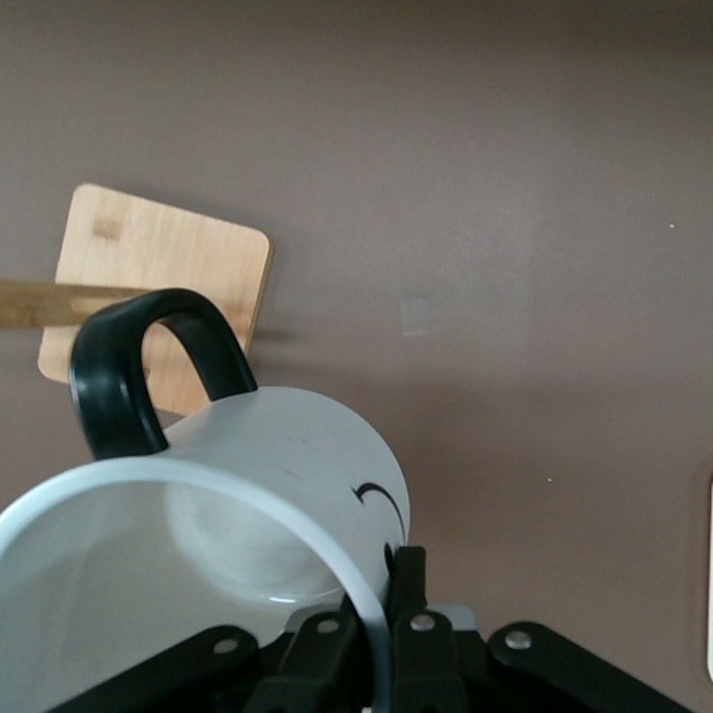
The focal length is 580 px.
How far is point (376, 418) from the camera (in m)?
0.474
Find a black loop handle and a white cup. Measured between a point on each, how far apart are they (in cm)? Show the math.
Black loop handle: pixel (107, 379), depth: about 11.8 cm
White cup: pixel (269, 511), depth: about 11.7 cm
Offset across the image: about 4.3 cm
Depth offset = 11.8 - 11.7 = 0.1 cm
Straight-line distance = sqrt(offset across the image^2 + depth offset^2) = sqrt(4.3^2 + 0.1^2) = 4.3 cm
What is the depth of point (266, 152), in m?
0.455
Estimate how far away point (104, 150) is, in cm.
45.6
